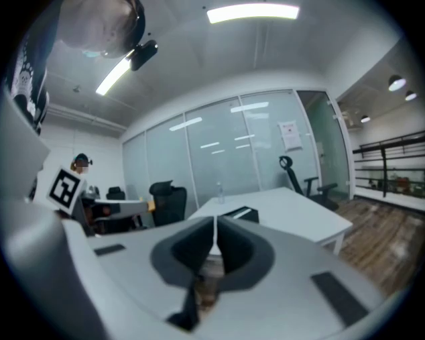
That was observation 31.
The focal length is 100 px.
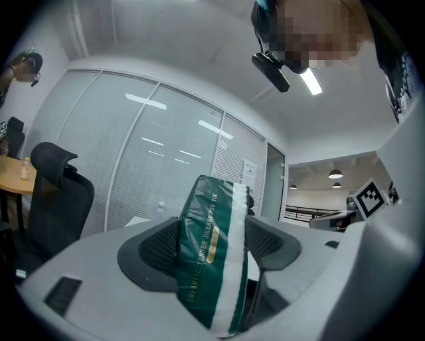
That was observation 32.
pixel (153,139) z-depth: 1.03 metres
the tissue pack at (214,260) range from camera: 0.06 metres
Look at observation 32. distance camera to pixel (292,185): 4.60 metres
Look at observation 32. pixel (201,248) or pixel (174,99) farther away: pixel (174,99)
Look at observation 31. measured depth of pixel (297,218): 0.44 metres
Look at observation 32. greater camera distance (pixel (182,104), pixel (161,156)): pixel (182,104)
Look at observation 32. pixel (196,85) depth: 1.37 metres
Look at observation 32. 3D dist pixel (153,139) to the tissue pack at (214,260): 1.25 metres
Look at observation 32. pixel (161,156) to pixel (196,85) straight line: 1.35 metres
